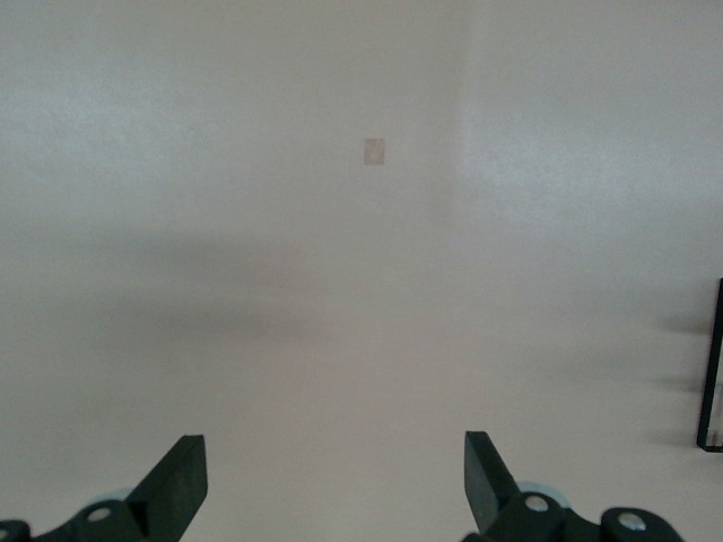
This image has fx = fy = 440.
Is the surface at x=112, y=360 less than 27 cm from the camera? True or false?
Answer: False.
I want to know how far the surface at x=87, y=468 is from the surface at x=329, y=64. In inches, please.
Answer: Roughly 23.6 in.
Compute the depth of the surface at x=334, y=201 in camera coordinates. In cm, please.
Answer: Roughly 51.7 cm.
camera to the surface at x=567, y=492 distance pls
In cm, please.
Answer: Roughly 57.7 cm.
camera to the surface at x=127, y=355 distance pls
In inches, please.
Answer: Roughly 21.7 in.
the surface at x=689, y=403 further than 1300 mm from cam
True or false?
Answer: False.
